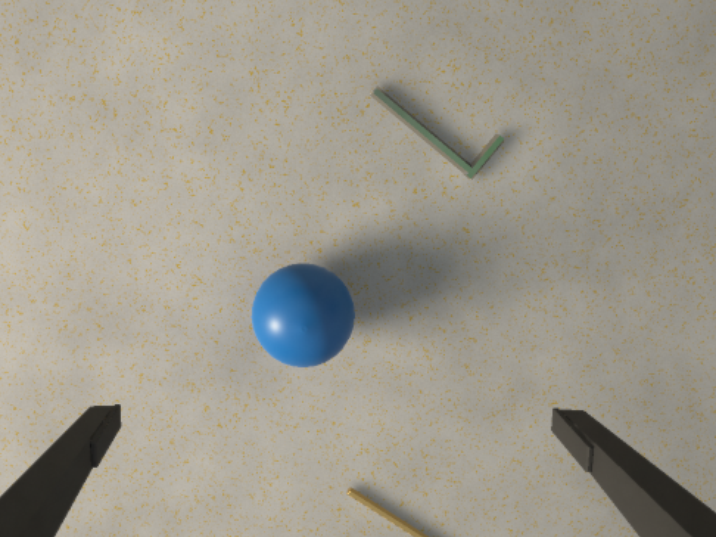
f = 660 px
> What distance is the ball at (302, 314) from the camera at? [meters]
0.234 m
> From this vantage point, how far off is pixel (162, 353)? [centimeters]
27.1 cm
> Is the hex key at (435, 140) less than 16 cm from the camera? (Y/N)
N
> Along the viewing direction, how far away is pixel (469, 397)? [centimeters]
28.9 cm
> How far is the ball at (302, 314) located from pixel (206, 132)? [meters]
0.085 m
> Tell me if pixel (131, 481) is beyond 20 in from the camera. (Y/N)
N
